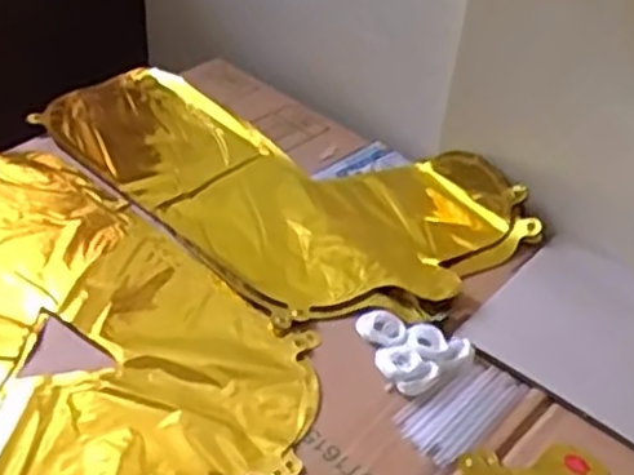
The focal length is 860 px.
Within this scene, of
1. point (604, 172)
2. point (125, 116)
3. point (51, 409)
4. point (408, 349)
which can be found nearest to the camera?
point (51, 409)

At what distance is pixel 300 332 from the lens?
0.61 meters

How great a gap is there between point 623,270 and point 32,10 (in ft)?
2.68

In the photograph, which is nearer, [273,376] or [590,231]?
[273,376]

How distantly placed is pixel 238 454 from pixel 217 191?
0.26 metres

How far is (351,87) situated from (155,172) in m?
0.52

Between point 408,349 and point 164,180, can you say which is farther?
point 164,180

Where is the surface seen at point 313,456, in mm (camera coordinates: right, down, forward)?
(-2, 135, 528)

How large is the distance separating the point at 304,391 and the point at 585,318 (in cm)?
24.6

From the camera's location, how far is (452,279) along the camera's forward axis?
2.126 feet

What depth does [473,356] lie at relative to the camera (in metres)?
0.59

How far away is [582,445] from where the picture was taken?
55.8cm

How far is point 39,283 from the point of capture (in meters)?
0.61

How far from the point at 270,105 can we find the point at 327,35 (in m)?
0.31

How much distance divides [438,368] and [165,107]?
0.40 meters

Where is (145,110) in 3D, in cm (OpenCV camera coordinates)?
(-16.7, -12.4, 82.7)

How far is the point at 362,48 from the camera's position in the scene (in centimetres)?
114.5

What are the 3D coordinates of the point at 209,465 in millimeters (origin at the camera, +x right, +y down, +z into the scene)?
(-65, 137, 513)

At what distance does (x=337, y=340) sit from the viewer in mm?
604

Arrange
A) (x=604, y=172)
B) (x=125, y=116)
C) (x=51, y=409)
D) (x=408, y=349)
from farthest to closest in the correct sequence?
(x=125, y=116)
(x=604, y=172)
(x=408, y=349)
(x=51, y=409)

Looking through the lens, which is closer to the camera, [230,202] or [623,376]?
[623,376]

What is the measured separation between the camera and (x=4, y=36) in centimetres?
107.9

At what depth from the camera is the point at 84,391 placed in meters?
0.55
